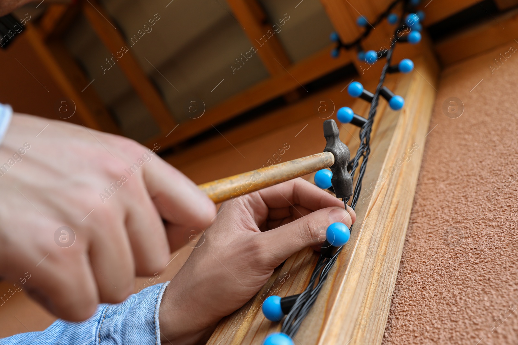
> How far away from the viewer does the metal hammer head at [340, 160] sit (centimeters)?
Roughly 41.1 centimeters.
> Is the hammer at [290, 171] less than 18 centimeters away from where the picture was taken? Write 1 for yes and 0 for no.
0
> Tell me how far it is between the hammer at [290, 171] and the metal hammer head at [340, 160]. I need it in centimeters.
They're about 10.3 centimeters apart.
